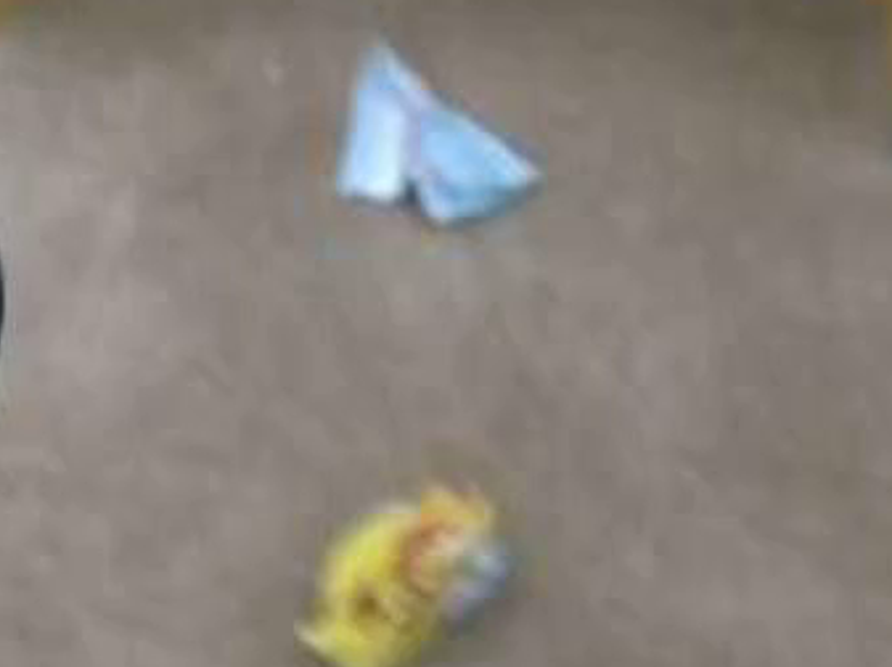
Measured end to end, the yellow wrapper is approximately 106 millimetres.
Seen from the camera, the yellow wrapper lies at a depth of 569 millimetres.
